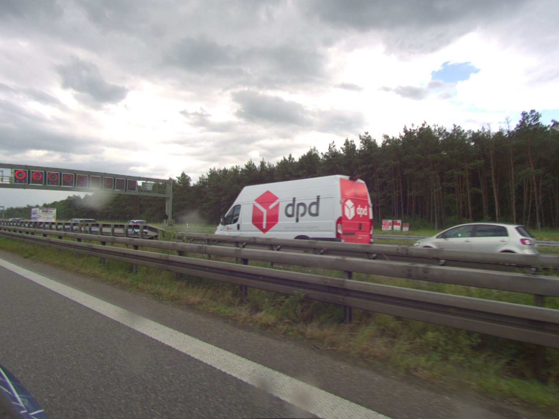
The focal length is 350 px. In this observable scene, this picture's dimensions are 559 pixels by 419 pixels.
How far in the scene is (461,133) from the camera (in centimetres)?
4822

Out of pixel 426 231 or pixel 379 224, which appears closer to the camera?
pixel 426 231

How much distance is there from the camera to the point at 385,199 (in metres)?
8.96

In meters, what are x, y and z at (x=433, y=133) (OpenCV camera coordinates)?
(20.53, -9.80, 46.01)

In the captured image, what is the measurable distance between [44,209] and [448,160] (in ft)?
179

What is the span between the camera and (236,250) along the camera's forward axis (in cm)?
957

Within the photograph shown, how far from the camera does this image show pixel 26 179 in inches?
1843

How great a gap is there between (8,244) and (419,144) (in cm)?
4660

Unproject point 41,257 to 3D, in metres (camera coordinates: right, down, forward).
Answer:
(-7.60, 1.51, 11.28)

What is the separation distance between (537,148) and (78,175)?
61.7 meters

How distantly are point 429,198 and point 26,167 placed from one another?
54266 millimetres

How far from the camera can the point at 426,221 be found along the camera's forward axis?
833 centimetres

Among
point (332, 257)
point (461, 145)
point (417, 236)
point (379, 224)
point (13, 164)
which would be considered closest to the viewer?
point (332, 257)

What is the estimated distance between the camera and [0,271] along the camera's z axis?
368 inches

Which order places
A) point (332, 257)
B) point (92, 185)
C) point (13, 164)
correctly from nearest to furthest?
1. point (332, 257)
2. point (13, 164)
3. point (92, 185)

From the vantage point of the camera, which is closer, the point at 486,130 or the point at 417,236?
the point at 417,236

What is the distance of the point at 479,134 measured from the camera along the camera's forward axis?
45031 mm

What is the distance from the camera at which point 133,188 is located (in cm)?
5696

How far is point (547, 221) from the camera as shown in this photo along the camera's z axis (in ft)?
35.3

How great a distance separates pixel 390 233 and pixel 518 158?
4452cm

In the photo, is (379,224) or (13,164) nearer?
(379,224)

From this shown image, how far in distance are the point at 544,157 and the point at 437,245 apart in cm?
4260

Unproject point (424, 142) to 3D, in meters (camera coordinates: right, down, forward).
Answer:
(20.38, -9.12, 48.53)
